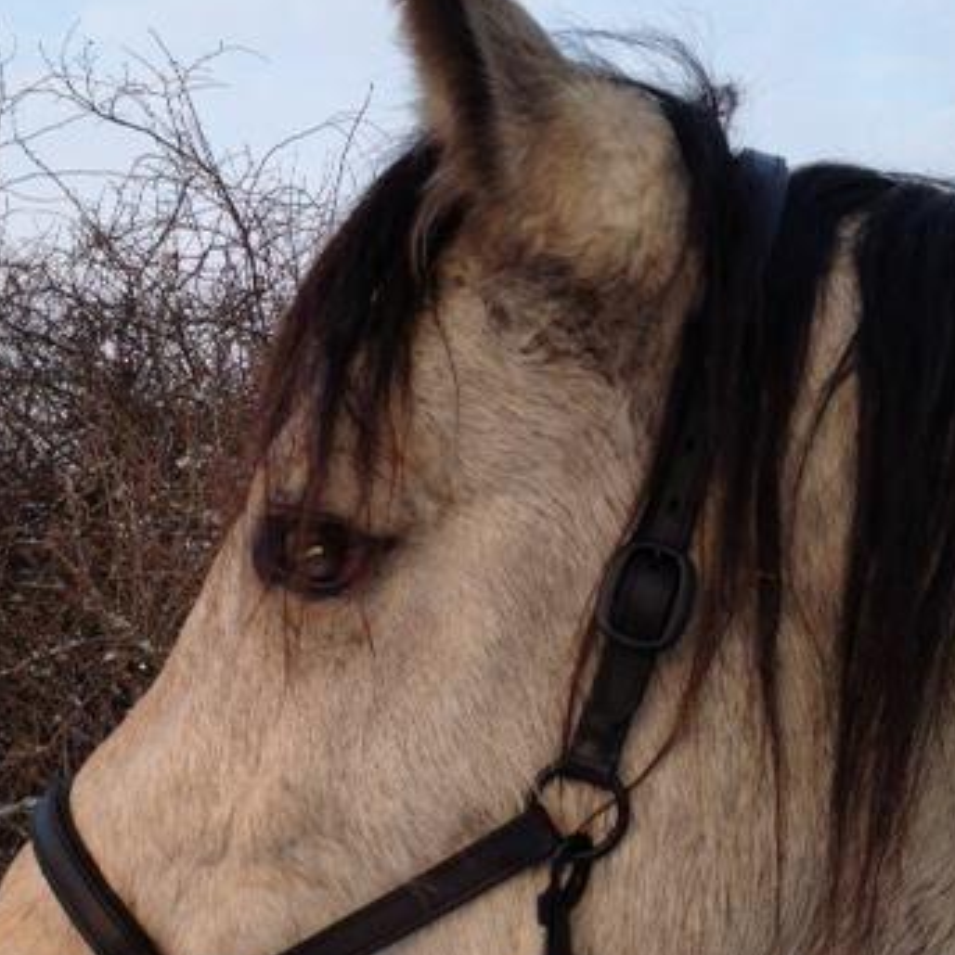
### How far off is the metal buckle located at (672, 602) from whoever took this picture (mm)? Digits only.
766

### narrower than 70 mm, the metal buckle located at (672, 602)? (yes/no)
Yes

